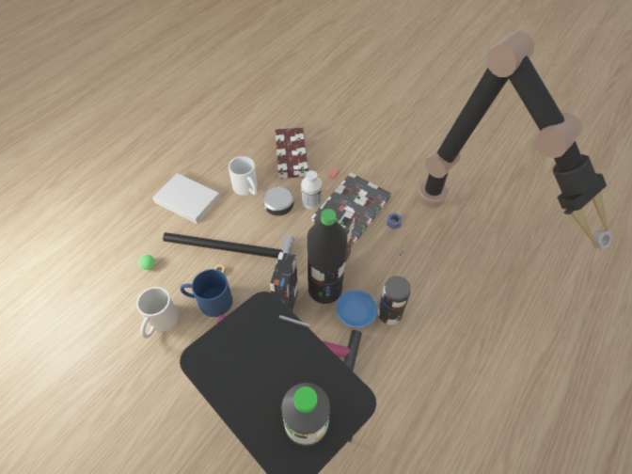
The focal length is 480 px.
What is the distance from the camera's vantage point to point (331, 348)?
111.3cm

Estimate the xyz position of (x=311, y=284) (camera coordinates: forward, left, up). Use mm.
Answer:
(1157, 10, -114)

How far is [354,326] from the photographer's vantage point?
114.6 centimetres

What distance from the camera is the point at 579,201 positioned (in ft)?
3.26

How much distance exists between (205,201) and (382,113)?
2.197 feet

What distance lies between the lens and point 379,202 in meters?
1.37

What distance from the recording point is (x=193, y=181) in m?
1.40

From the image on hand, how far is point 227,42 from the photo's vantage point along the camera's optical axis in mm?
1826

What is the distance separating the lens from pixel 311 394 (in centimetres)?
63.6

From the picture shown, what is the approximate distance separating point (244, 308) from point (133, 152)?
86.6cm

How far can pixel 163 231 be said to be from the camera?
4.359 feet

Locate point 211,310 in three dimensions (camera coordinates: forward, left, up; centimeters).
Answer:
(115.6, 25.0, -17.6)

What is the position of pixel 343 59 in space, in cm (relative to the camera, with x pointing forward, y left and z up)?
(177.6, -10.3, 65.6)

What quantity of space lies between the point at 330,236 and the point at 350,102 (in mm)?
793

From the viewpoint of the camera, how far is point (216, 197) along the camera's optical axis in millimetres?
1375

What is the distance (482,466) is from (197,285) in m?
0.75

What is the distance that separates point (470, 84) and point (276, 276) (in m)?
1.11
